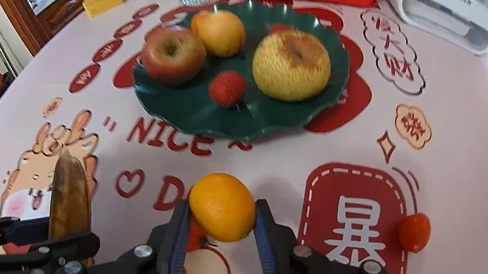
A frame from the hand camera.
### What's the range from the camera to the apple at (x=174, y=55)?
8.6 inches, roughly.

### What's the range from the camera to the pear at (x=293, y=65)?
7.0 inches, roughly.

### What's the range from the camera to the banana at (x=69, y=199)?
5.4 inches, roughly.

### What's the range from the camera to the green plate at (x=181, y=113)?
8.7 inches, roughly.

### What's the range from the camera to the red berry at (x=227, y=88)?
8.0 inches, roughly.

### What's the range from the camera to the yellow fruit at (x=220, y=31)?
9.2 inches, roughly.

